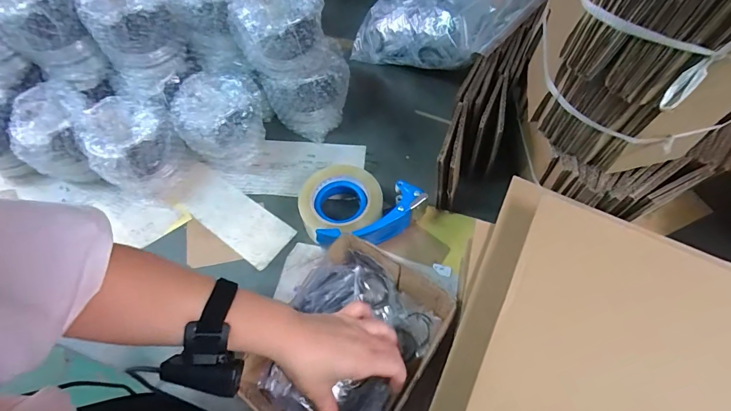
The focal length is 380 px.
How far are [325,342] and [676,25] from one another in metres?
0.39

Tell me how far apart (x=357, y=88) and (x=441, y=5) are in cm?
19.7

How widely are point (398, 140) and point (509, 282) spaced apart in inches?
12.63

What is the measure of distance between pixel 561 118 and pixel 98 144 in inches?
23.31

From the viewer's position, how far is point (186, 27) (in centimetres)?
53.6

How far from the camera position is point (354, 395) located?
1.402 feet

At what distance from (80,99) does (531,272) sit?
2.156 feet

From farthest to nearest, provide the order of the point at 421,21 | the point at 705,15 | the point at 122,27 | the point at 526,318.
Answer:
the point at 421,21 → the point at 122,27 → the point at 526,318 → the point at 705,15

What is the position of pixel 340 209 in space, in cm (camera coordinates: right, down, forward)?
(-3.9, 0.6, 59.8)

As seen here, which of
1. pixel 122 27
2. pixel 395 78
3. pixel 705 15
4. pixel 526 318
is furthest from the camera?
pixel 395 78

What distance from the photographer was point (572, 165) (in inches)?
18.51

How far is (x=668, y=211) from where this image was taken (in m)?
0.57

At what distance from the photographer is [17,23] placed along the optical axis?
0.49m

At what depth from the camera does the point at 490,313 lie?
0.39 metres

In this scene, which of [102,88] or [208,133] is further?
[102,88]

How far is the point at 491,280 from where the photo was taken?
41.2 centimetres

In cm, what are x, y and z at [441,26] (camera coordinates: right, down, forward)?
(12.2, -28.6, 61.2)

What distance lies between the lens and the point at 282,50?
0.51 meters

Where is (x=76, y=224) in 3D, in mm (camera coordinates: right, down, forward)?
(-209, 14, 279)

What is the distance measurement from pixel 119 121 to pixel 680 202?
0.82 m

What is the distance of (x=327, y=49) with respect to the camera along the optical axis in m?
0.57

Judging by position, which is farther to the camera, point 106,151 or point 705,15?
point 106,151

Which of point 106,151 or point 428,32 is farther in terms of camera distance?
point 428,32
